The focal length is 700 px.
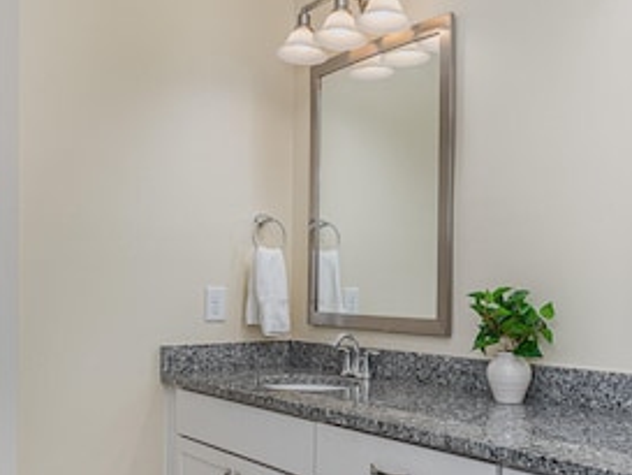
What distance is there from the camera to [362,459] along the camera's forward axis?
1571mm

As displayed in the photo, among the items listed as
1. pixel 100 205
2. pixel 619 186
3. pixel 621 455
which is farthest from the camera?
pixel 100 205

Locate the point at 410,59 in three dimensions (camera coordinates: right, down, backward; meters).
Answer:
(0.32, -0.58, -2.34)

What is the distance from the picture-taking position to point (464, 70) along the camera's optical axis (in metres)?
2.15

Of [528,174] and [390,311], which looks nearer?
[528,174]

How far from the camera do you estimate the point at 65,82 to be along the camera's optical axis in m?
2.35

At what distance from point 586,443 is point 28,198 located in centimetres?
178

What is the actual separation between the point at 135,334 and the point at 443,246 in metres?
1.09

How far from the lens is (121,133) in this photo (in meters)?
2.44

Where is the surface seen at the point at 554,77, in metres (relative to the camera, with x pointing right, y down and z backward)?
(0.65, -0.43, -1.87)

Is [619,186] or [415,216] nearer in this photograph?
[619,186]

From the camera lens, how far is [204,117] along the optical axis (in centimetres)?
262

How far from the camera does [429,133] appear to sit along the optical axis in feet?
7.40

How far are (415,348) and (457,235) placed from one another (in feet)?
1.32

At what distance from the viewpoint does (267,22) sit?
2.82 metres

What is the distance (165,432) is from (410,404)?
3.54 feet

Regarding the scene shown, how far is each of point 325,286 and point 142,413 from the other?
790 mm

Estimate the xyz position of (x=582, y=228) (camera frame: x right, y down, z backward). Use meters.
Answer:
(0.70, -0.02, -1.77)

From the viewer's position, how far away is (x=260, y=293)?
102 inches

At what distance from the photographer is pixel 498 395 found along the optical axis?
180 cm

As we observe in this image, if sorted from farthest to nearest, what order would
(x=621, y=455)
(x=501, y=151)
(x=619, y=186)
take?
(x=501, y=151) → (x=619, y=186) → (x=621, y=455)

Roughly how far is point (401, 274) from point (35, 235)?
1159mm

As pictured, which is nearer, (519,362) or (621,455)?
(621,455)
